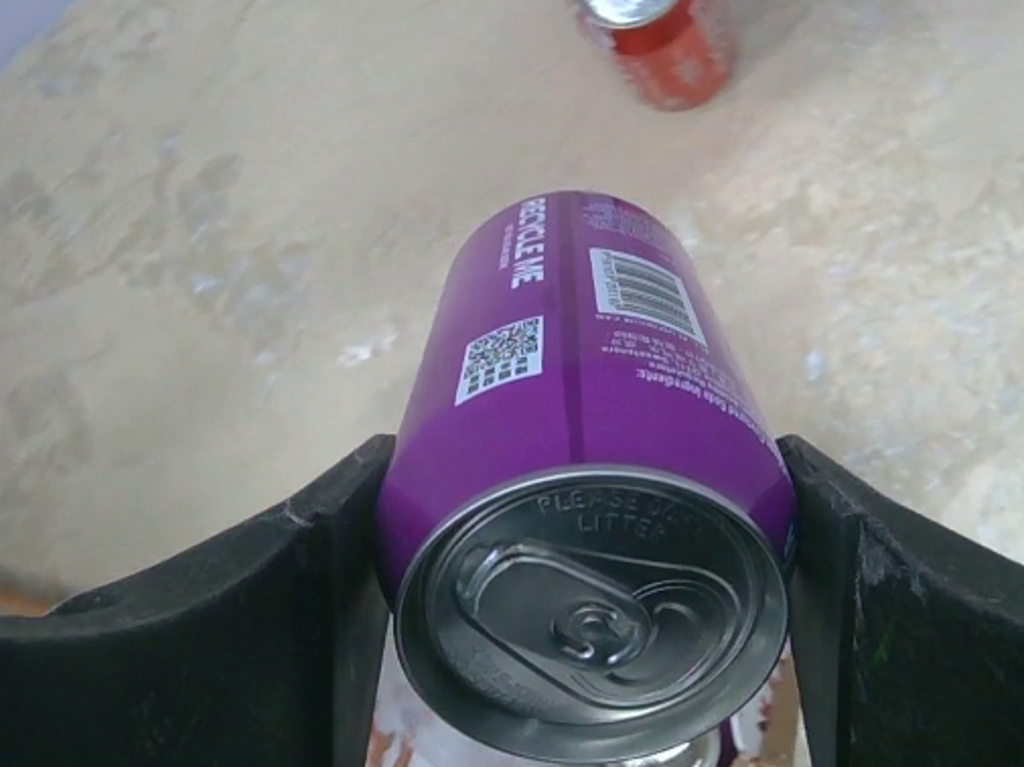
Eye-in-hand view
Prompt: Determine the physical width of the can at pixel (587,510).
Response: approx. 6 centimeters

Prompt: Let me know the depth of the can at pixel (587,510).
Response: approx. 10 centimeters

